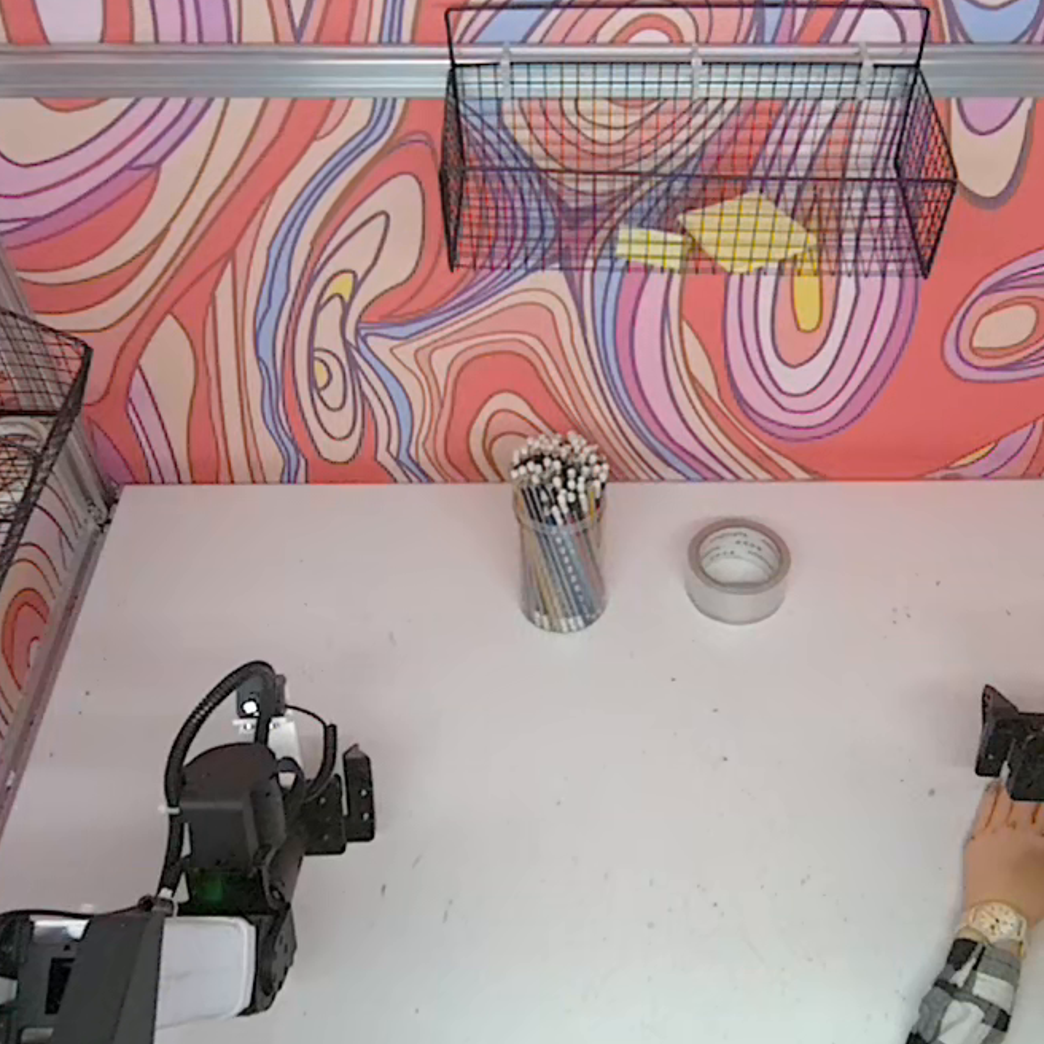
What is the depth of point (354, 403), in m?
1.186
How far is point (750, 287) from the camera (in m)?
1.104
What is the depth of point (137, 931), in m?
0.499
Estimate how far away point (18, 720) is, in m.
1.102
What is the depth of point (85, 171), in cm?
99.0
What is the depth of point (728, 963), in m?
0.908
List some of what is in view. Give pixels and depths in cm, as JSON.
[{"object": "yellow sticky notes", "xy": [737, 233], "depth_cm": 93.2}, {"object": "clear tape roll", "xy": [734, 568], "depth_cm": 115.1}]
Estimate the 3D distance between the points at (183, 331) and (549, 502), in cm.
42.2
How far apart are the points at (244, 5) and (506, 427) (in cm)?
45.4
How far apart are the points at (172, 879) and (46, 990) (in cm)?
22.8
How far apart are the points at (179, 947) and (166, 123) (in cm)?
69.3
